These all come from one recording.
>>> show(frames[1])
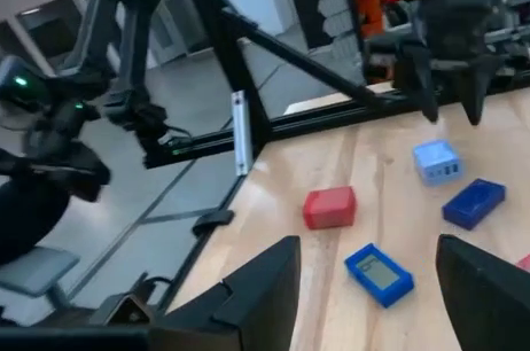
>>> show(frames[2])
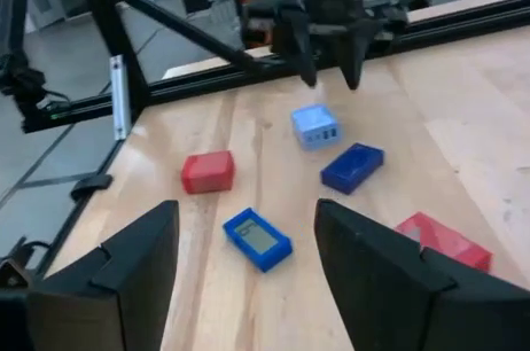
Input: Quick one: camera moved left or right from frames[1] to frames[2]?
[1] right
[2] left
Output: 1
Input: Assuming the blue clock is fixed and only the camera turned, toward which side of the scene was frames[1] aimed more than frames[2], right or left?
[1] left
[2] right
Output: 1
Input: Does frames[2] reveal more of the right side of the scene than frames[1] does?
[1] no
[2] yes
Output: 2
